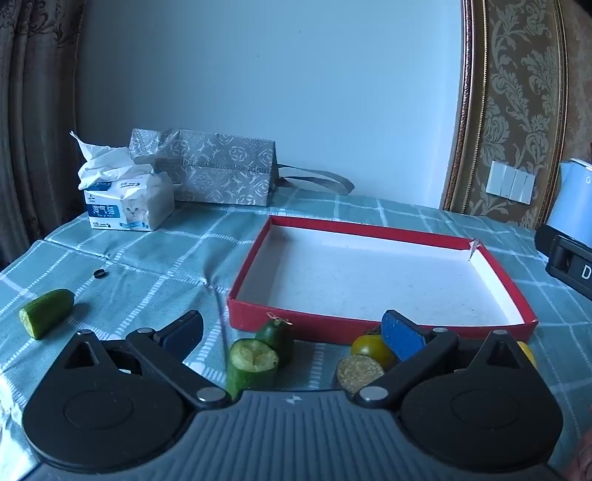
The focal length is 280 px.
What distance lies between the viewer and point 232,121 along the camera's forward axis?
715 mm

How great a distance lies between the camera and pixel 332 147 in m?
0.711

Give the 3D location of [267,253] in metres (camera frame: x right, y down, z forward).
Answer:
(-0.032, 0.008, 0.345)

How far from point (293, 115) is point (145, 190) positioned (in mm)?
481

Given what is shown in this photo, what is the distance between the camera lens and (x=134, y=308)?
9.47 inches

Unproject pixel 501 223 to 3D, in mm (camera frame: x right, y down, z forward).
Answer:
(514, -57, 541)

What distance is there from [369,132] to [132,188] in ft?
1.931

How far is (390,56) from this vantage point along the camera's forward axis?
56.7 centimetres

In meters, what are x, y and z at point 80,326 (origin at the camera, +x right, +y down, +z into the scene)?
(-0.208, 0.078, 0.204)

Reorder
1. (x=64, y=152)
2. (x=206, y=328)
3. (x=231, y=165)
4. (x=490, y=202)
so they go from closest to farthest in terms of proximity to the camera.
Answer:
(x=206, y=328) → (x=231, y=165) → (x=490, y=202) → (x=64, y=152)

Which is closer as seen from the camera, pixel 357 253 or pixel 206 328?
pixel 206 328

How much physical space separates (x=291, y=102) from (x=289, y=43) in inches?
6.90

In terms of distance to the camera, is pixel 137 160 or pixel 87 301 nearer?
pixel 87 301

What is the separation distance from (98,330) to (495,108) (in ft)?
2.903

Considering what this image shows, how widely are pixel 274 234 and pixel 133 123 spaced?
735 millimetres

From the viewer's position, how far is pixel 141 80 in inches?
26.51

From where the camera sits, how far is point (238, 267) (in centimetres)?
32.1

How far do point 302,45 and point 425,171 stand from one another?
1.590 feet

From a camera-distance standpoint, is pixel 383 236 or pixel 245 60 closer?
pixel 383 236

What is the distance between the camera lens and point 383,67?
0.586 meters

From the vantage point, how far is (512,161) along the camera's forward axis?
0.556 m

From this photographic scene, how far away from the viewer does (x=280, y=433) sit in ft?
0.156

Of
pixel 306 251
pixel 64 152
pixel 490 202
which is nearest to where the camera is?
pixel 306 251
